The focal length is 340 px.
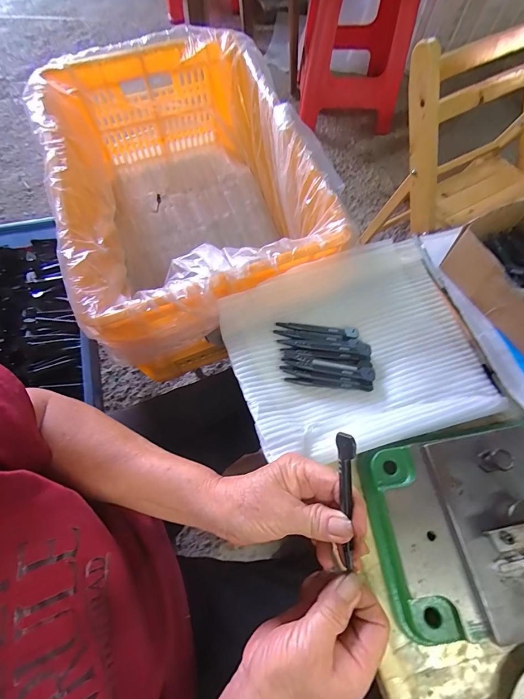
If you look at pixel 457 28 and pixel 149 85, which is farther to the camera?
pixel 457 28

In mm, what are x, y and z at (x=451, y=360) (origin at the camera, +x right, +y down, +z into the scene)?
(219, 13, 394)

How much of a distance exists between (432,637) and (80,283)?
0.483 meters

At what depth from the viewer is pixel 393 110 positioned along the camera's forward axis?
1164 mm

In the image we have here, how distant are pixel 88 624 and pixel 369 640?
0.185 metres

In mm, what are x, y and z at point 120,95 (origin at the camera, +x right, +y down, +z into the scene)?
(-236, -425, 567)

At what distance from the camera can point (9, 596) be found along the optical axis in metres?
0.189

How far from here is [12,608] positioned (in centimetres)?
18.9

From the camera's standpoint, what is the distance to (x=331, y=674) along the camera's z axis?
0.686 ft

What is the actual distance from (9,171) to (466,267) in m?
1.372

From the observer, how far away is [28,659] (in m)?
0.186

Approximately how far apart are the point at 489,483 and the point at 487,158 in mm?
885

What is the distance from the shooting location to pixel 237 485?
0.256 metres

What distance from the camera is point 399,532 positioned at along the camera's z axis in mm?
296

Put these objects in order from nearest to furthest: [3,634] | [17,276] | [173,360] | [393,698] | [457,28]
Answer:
1. [3,634]
2. [393,698]
3. [173,360]
4. [17,276]
5. [457,28]

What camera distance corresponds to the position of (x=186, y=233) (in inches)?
25.03

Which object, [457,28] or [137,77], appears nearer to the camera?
[137,77]

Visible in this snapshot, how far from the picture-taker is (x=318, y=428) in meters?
0.352

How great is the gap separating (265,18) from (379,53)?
497 millimetres

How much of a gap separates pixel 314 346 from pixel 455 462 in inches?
6.87

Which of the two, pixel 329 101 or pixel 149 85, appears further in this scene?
pixel 329 101

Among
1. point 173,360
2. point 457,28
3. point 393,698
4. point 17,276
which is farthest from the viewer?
point 457,28

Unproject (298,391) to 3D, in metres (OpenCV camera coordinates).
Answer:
(0.041, 0.047, 0.377)
